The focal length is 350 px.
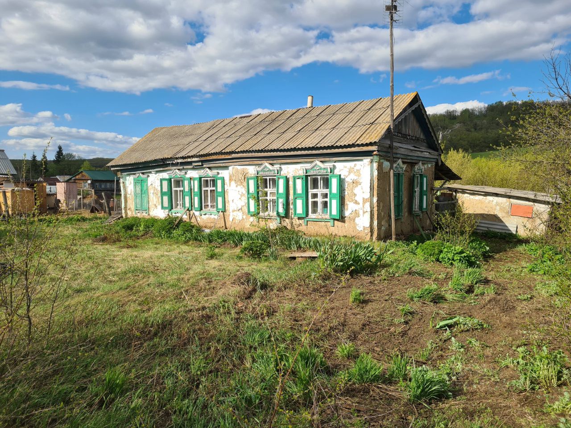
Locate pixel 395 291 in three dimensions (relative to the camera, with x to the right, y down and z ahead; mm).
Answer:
(1886, 1328, 5996)

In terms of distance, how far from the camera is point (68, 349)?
3438 mm

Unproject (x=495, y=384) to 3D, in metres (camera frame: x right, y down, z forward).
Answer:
(2.12, 1.73, 3.53)

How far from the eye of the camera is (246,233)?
11.4m

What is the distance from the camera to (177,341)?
4215 millimetres

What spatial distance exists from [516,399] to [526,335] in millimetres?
1444

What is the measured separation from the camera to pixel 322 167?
35.1ft

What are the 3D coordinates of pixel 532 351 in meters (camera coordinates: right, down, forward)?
(2.84, 1.58, 4.02)

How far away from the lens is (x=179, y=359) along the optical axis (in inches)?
151

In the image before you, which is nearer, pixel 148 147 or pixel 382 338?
pixel 382 338

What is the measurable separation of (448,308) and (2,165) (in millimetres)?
34440

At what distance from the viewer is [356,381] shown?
11.4ft

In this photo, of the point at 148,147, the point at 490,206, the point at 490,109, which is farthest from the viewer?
the point at 490,109

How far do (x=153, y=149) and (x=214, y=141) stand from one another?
4143 millimetres

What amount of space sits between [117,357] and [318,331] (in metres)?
2.37

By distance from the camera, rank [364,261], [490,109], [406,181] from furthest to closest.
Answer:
[490,109] > [406,181] > [364,261]

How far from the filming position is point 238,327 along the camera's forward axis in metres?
4.62

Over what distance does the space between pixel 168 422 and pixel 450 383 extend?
2.68 metres

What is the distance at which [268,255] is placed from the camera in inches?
350

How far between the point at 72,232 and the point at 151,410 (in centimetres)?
1378

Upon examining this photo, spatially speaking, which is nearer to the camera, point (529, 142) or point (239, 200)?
point (529, 142)

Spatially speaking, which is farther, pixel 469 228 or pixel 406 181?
pixel 406 181

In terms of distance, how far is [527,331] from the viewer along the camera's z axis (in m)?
4.52
